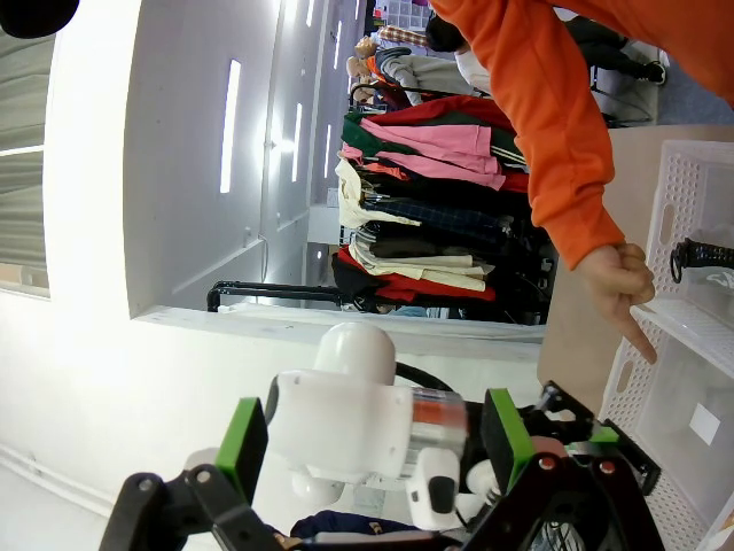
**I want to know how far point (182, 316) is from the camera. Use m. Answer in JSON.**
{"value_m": 2.06}

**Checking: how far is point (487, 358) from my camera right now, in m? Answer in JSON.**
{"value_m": 1.98}

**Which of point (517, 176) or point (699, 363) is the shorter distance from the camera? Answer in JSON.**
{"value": "point (699, 363)"}

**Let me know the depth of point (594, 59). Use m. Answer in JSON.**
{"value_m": 1.43}

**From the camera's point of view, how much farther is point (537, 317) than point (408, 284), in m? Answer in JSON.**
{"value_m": 0.58}

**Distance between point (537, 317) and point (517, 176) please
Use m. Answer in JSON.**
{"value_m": 1.27}

